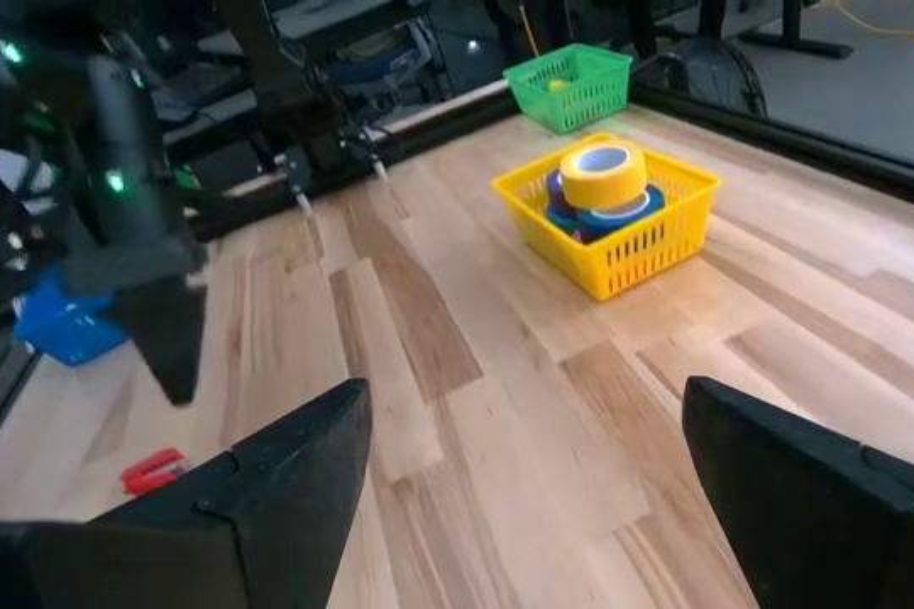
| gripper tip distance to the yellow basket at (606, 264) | 26.8 centimetres |
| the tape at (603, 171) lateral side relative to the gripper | right |
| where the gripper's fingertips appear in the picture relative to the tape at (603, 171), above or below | below |
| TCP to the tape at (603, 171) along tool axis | 29.0 centimetres |
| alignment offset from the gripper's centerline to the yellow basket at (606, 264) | right 7.1 centimetres, then down 4.7 centimetres |
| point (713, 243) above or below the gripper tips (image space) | above |
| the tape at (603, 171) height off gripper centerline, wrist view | up 0.9 centimetres |
